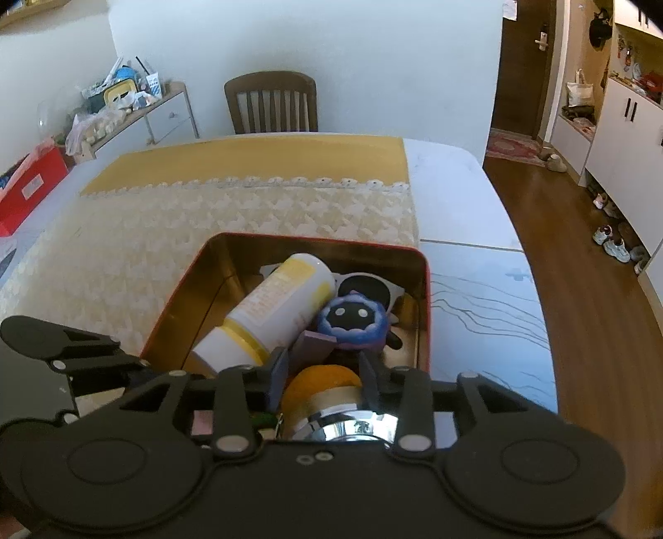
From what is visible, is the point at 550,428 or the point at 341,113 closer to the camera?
the point at 550,428

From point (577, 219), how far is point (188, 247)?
214.6 cm

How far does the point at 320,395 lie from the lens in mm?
146

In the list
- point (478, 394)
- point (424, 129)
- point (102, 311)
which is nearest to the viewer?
point (478, 394)

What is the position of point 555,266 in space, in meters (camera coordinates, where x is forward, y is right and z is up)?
(1.227, 1.146, 0.085)

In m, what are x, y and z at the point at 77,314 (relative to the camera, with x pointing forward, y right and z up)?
(0.283, -0.300, -0.038)

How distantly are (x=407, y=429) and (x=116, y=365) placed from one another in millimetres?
150

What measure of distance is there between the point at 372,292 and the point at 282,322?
0.277ft

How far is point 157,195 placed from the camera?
0.434 metres

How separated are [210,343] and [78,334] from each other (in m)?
0.086

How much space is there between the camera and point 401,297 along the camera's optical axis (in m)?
0.246

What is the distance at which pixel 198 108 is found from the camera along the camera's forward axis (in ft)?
3.674

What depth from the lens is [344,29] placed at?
2.701 feet

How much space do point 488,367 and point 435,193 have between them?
0.806ft

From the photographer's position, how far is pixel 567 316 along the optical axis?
104.2 centimetres

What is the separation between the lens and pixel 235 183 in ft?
1.392

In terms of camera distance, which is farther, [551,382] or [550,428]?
[551,382]

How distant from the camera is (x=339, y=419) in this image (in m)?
0.129

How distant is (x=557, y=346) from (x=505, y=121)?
7.229 feet

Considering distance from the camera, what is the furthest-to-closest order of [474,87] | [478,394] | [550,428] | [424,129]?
[424,129], [474,87], [478,394], [550,428]

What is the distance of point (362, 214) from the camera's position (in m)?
0.352

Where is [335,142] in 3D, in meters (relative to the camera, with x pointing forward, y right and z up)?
(0.487, 0.016, 0.240)
